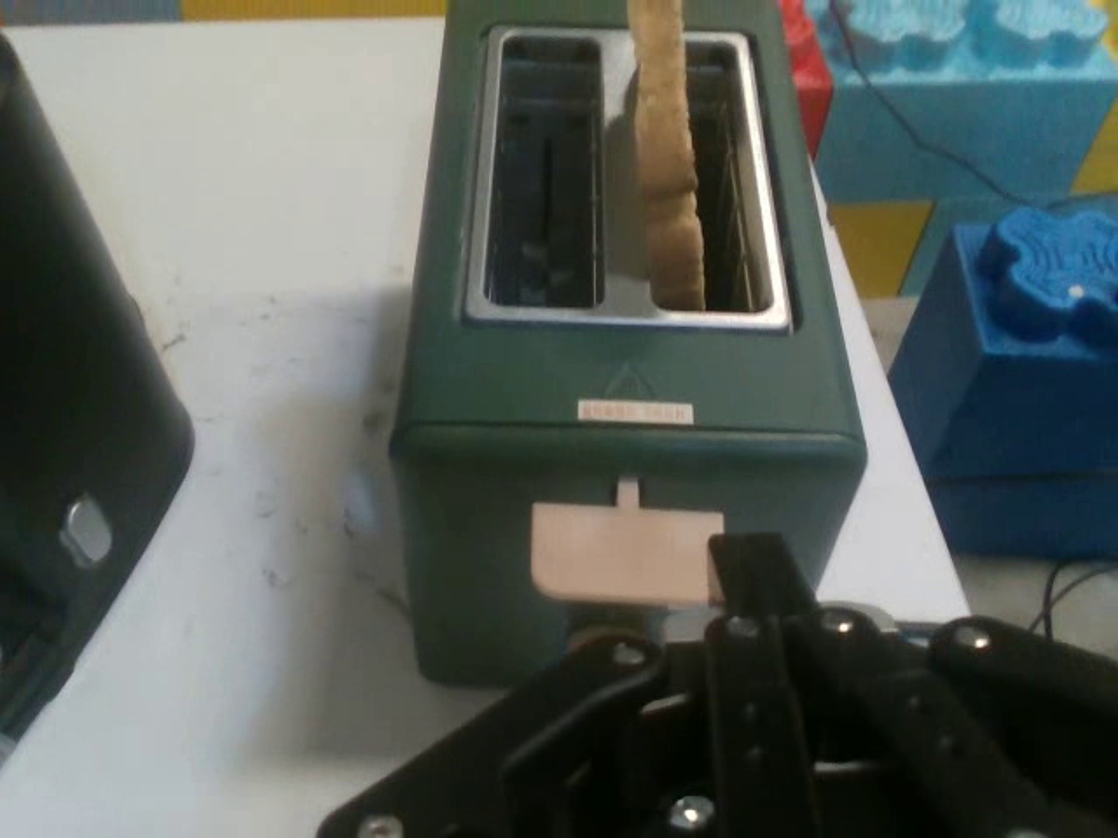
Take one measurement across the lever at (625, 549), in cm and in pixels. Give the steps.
Physical size ~ 3.4 cm
Opposite edges: (623, 605), (629, 481)
Size in the image = sqrt((629 - 623)**2 + (605 - 481)**2) = 124 px
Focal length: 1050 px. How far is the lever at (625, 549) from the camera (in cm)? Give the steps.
Distance from the camera = focal length * physical size / size in the image = 1050 * 3.4 / 124 = 28.8 cm
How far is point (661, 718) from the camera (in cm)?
13.4
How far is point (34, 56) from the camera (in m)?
0.619
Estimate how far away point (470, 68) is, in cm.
36.8
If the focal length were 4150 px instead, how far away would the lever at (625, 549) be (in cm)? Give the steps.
Distance from the camera = focal length * physical size / size in the image = 4150 * 3.4 / 124 = 113.8 cm
